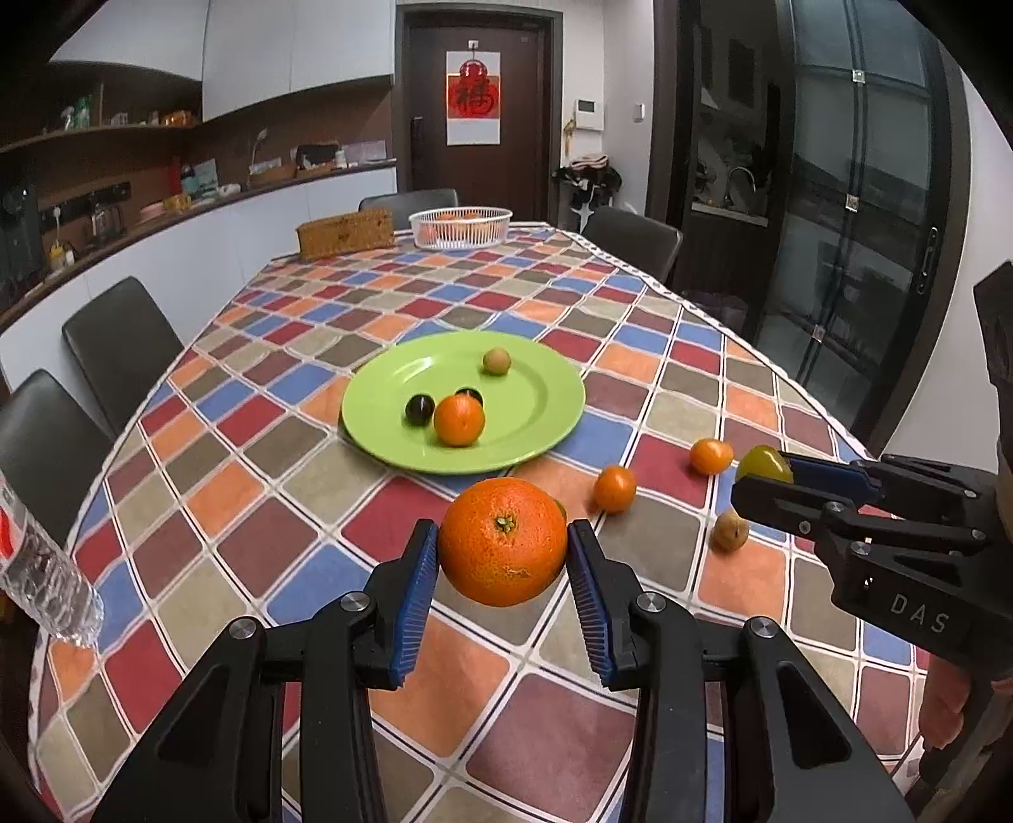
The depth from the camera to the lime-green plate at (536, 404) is 35 cm.
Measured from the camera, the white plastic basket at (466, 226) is 82 cm away.
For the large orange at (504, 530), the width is 4 cm.
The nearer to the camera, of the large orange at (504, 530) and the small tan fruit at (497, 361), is the large orange.
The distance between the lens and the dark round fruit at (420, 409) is 32 cm.
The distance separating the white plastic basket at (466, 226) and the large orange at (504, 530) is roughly 88 cm.
